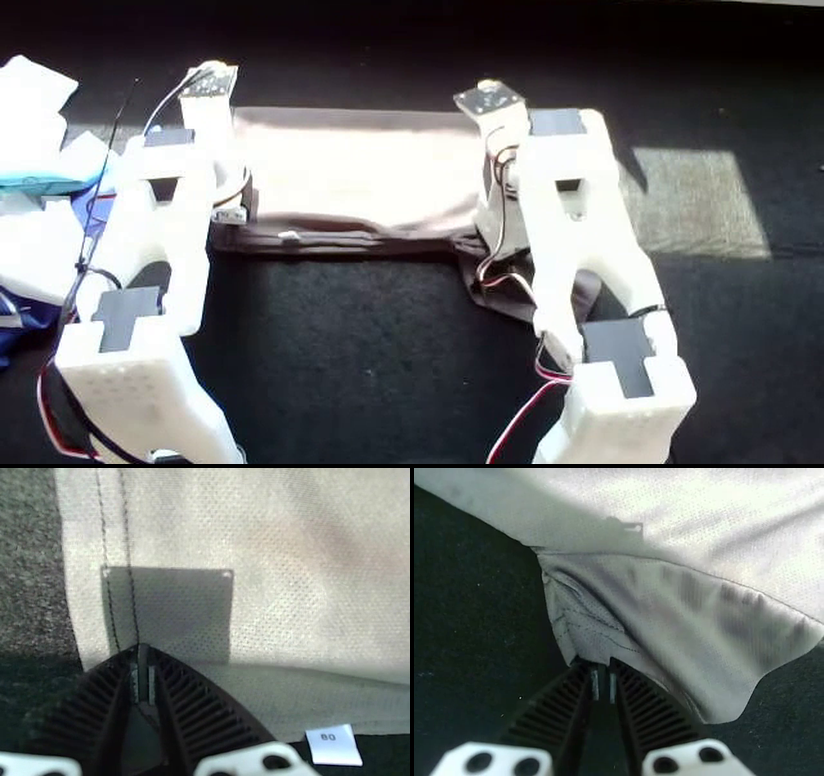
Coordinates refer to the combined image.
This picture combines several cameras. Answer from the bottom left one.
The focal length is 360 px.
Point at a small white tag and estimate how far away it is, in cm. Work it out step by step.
Location: (332, 743)
Edges: (310, 752), (356, 744)
Size in the image = sqrt((356 - 310)^2 + (752 - 744)^2) = 47 px
Actual size ≈ 1.9 cm
Distance from the camera = focal length * actual size / size in the image = 360 * 1.9 / 47 = 14.6 cm
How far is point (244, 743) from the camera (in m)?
0.084
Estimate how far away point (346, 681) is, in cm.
13.7
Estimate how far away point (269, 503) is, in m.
0.115
